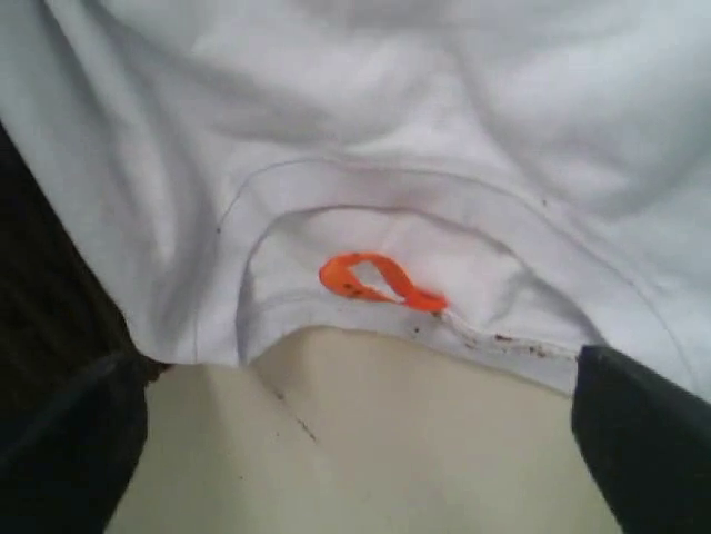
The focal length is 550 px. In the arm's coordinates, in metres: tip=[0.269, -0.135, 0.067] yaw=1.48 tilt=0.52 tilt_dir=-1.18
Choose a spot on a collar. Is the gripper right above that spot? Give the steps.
Collar: at (367, 210)
Where the gripper would land: (471, 215)
Offset right in the picture ≈ -0.039 m
Offset up in the picture ≈ -0.010 m
Picture right, in the arm's axes = (cos(yaw), sin(yaw)) = (cos(1.48), sin(1.48)) = (0.091, 0.996)
Picture up, in the arm's axes = (-sin(yaw), cos(yaw)) = (-0.996, 0.091)
Move = offset right · picture right + offset up · picture up = -0.039 · (0.091, 0.996) + (-0.010) · (-0.996, 0.091) = (0.006, -0.040) m
Goal = tip + move = (0.269, -0.135) + (0.006, -0.040) = (0.275, -0.175) m
Distance to move = √(0.006² + (-0.040)²) = 0.040 m
Lined up (within 0.02 m)? 0.040 ≥ 0.02, so no
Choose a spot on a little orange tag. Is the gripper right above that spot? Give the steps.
Little orange tag: at (379, 279)
Where the gripper would land: (471, 215)
Offset right in the picture ≈ -0.032 m
Offset up in the picture ≈ -0.036 m
Picture right, in the arm's axes = (cos(yaw), sin(yaw)) = (cos(1.48), sin(1.48)) = (0.091, 0.996)
Picture up, in the arm's axes = (-sin(yaw), cos(yaw)) = (-0.996, 0.091)
Move = offset right · picture right + offset up · picture up = -0.032 · (0.091, 0.996) + (-0.036) · (-0.996, 0.091) = (0.033, -0.035) m
Goal = tip + move = (0.269, -0.135) + (0.033, -0.035) = (0.302, -0.170) m
Distance to move = √(0.033² + (-0.035)²) = 0.048 m
Lined up (within 0.02 m)? 0.048 ≥ 0.02, so no
